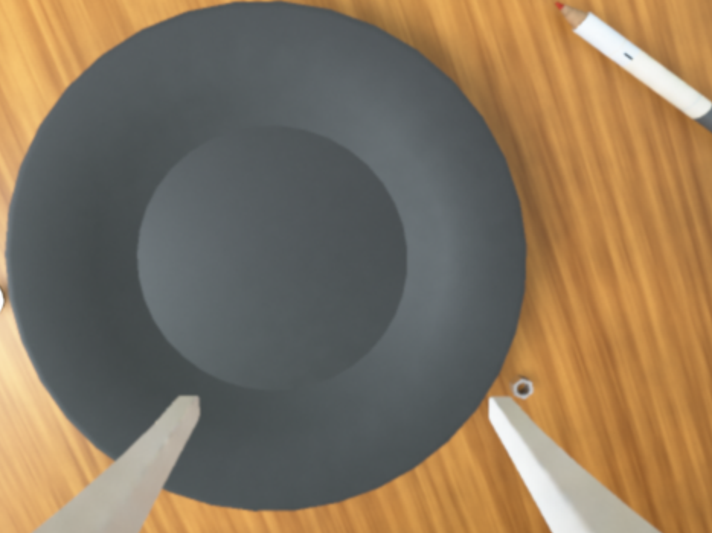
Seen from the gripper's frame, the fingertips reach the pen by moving 15.0 cm to the right, 10.0 cm up and 10.3 cm forward.
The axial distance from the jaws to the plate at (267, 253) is 10.1 cm.
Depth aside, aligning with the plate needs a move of 3.7 cm to the left and 1.7 cm up.
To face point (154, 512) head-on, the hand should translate 10.1 cm to the left and 12.7 cm down.
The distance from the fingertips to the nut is 15.3 cm.
